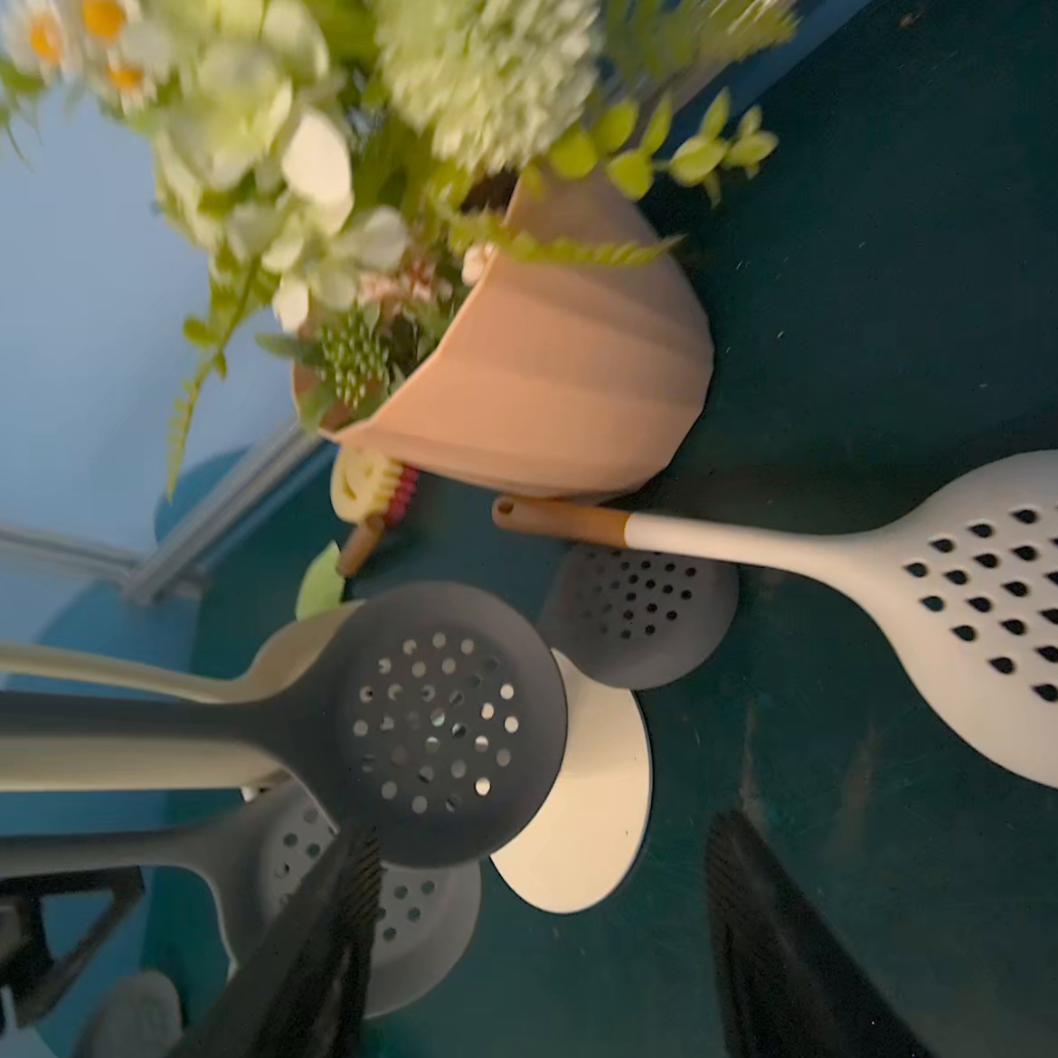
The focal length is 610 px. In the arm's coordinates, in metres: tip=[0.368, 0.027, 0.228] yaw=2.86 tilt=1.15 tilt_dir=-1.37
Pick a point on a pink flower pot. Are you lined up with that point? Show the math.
Pink flower pot: pixel (553, 397)
Spot straight below the gripper: (956, 853)
Error right in the image ≈ -0.085 m
Error up in the image ≈ 0.175 m
Image right, in the arm's axes = (cos(yaw), sin(yaw)) = (cos(2.86), sin(2.86)) = (-0.961, 0.278)
Image up, in the arm's axes = (-sin(yaw), cos(yaw)) = (-0.278, -0.961)
Move = error right × image right + error up × image up = -0.085 × (-0.961, 0.278) + 0.175 × (-0.278, -0.961) = (0.033, -0.192) m
Goal = tip + move = (0.368, 0.027) + (0.033, -0.192) = (0.401, -0.165) m
Length of the move = √(0.033² + (-0.192)²) = 0.195 m
Lined up (within 0.02 m)? 0.195 ≥ 0.02, so no
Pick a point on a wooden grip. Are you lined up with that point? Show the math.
Wooden grip: pixel (524, 514)
Spot straight below the gripper: (956, 853)
Error right in the image ≈ -0.161 m
Error up in the image ≈ 0.165 m
Image right, in the arm's axes = (cos(yaw), sin(yaw)) = (cos(2.86), sin(2.86)) = (-0.961, 0.278)
Image up, in the arm's axes = (-sin(yaw), cos(yaw)) = (-0.278, -0.961)
Move = error right × image right + error up × image up = -0.161 × (-0.961, 0.278) + 0.165 × (-0.278, -0.961) = (0.109, -0.203) m
Goal = tip + move = (0.368, 0.027) + (0.109, -0.203) = (0.477, -0.176) m
Length of the move = √(0.109² + (-0.203)²) = 0.230 m
Lined up (within 0.02 m)? 0.230 ≥ 0.02, so no
